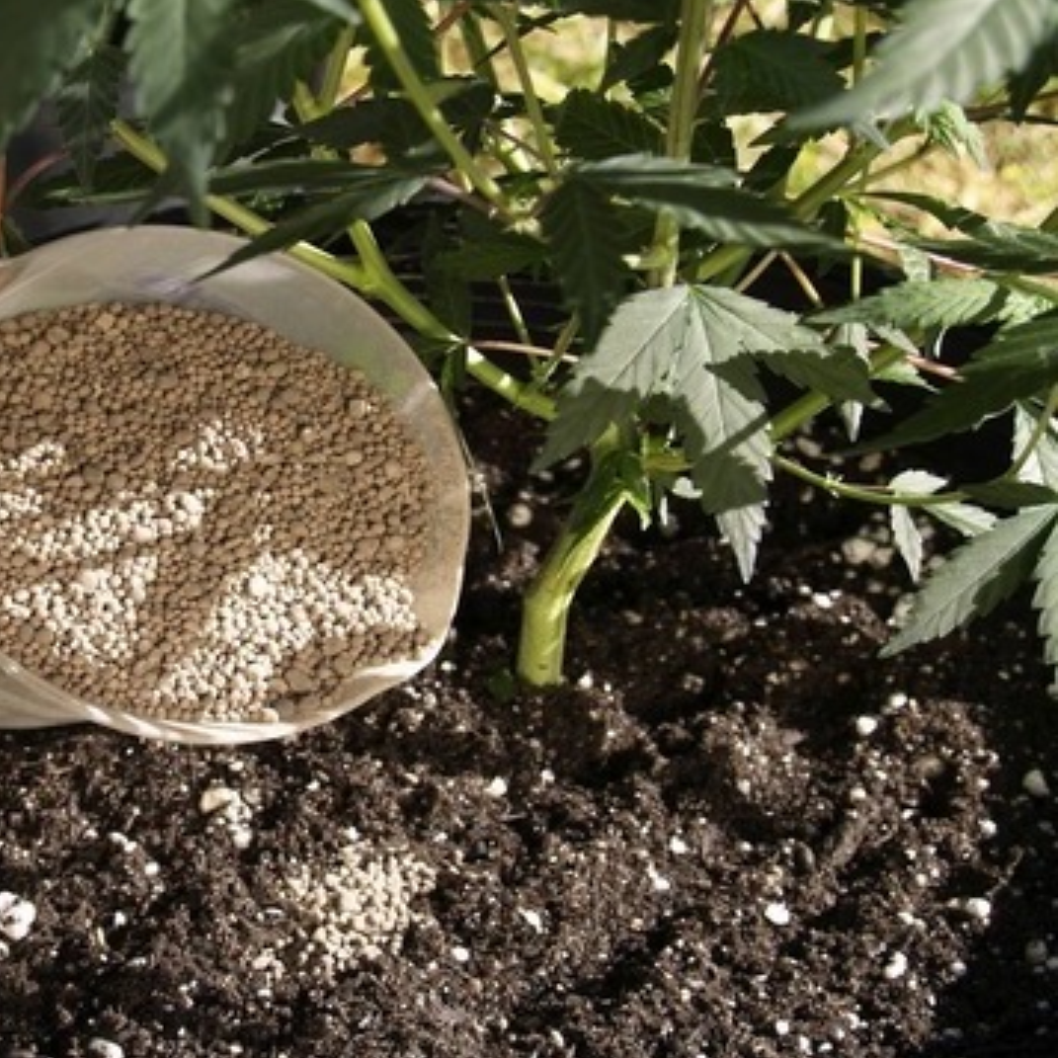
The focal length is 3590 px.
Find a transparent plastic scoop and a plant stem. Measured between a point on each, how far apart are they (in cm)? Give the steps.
Transparent plastic scoop: at (54, 277), depth ≈ 81.1 cm
Plant stem: at (351, 277), depth ≈ 75.9 cm
Gap across the image ≈ 6.4 cm
Depth gap = 81.1 − 75.9 = 5.2 cm
Straight-line distance = √(gap across the image² + depth gap²) = √(6.4² + 5.2²) = 8.2 cm
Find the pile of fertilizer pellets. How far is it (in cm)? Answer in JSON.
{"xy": [176, 511], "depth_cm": 80.7}
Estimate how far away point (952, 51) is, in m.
0.53
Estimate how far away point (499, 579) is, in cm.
85.6
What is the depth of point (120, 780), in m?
0.81
